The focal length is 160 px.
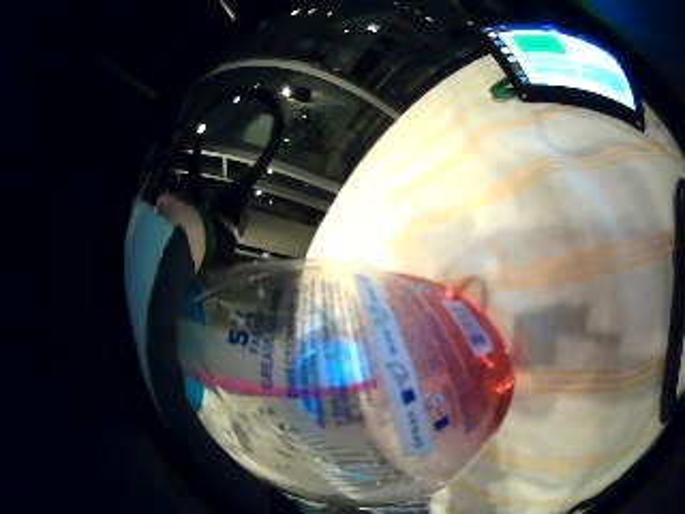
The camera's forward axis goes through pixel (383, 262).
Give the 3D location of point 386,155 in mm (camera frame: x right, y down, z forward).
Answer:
(6, -194, 258)

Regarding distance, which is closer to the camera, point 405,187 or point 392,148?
point 405,187

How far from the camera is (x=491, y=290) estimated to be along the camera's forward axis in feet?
0.295

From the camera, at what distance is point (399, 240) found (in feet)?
0.577

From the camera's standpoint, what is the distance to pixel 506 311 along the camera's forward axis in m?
0.079

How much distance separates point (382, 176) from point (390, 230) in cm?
11.7

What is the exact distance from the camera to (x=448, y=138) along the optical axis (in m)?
0.142

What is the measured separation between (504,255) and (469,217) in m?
0.041

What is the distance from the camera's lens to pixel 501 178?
0.092m

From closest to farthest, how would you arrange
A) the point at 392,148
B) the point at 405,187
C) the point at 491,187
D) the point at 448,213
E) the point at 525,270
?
the point at 525,270 < the point at 491,187 < the point at 448,213 < the point at 405,187 < the point at 392,148

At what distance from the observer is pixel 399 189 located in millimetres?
198

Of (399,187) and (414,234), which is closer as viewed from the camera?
(414,234)

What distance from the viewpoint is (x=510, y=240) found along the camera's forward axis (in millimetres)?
85

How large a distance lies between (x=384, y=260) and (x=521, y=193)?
0.151 meters

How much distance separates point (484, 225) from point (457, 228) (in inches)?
0.91

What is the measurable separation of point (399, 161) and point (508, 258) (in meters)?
0.204

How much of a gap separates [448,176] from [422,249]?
0.075 meters

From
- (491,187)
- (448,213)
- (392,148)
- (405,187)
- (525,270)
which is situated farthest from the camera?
(392,148)

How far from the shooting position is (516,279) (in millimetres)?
78

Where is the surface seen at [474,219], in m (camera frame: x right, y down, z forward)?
(0.068, -0.032, 0.109)

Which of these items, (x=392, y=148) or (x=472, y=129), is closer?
(x=472, y=129)

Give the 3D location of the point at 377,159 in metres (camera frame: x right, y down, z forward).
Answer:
(-0.011, -0.204, 0.286)

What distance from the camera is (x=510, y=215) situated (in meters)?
0.086
